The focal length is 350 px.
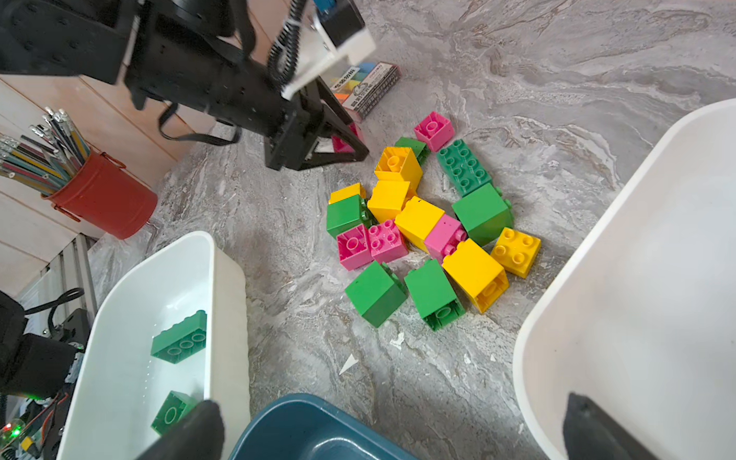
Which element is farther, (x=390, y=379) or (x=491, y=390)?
(x=390, y=379)

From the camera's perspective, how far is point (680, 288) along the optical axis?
0.223 m

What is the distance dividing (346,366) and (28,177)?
1.695 ft

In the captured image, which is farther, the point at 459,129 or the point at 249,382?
the point at 459,129

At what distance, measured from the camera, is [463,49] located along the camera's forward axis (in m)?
0.464

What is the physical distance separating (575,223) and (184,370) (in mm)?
413

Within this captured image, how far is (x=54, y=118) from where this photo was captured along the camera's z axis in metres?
0.549

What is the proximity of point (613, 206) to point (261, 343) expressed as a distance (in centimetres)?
33.0

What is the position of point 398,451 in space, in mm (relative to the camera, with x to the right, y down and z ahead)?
(17, 116, 200)

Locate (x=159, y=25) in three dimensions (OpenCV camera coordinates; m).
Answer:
(-0.149, -0.139, 0.258)

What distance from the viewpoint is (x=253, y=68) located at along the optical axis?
299 mm

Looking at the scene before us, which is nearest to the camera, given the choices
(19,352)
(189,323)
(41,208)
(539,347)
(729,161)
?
(539,347)

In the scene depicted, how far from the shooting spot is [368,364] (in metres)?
0.306

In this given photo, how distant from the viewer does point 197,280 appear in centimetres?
44.3

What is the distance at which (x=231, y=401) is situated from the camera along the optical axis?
311 mm

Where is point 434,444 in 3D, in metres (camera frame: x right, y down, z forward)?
(0.048, 0.143, 0.253)

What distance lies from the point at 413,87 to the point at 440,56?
0.062 meters

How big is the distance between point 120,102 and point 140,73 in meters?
0.504

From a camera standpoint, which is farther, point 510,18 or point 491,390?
point 510,18

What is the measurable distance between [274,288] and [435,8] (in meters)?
0.475

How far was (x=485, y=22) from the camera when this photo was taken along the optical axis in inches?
18.57

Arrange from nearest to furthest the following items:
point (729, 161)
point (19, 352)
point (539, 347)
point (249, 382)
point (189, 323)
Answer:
point (539, 347) → point (729, 161) → point (249, 382) → point (189, 323) → point (19, 352)

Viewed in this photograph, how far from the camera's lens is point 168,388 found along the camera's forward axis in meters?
0.394
